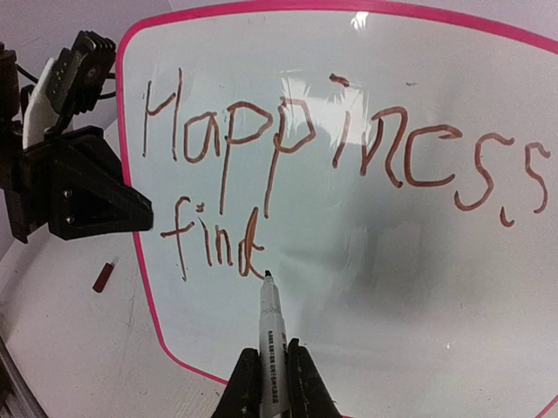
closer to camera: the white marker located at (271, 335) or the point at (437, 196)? The white marker located at (271, 335).
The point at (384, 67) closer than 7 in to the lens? Yes.
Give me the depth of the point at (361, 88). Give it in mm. 116 mm.
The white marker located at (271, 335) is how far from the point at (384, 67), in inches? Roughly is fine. 4 in.
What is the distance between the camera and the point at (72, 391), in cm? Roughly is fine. 26 cm.
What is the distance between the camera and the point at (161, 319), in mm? 229 mm.
